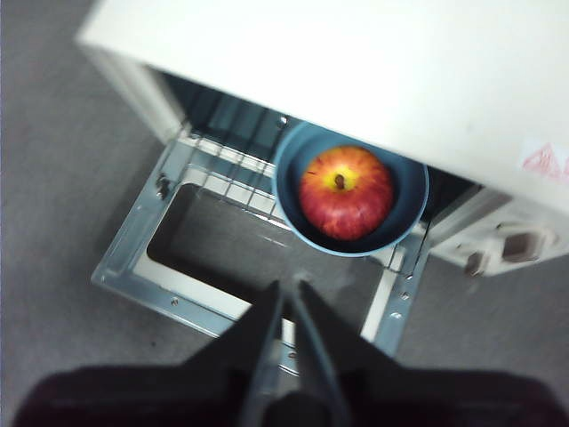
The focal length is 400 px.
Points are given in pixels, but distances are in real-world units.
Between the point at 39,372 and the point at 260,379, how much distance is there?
42.0 cm

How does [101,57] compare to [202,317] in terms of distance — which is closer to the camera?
[101,57]

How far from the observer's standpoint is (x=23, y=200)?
44.9cm

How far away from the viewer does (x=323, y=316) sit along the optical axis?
102mm

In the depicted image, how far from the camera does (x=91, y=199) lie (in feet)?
1.473

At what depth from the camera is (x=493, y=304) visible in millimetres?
416

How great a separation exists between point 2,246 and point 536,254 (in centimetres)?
50.4

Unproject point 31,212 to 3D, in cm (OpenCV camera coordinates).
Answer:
(-28.7, 0.0, 44.5)

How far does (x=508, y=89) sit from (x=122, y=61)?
249mm

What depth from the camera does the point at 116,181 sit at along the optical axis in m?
0.455

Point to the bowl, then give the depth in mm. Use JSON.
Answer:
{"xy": [293, 214], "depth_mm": 309}

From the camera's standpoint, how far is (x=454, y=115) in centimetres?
24.5

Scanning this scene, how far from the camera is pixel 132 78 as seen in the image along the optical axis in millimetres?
287

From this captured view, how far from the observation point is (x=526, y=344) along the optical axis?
0.405 m

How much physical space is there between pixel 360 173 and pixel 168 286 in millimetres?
214

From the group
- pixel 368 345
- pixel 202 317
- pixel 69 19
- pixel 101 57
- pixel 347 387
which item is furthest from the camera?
pixel 69 19

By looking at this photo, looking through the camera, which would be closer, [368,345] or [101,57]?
[368,345]

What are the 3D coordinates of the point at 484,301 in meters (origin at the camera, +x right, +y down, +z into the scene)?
(0.200, 0.092, 0.417)
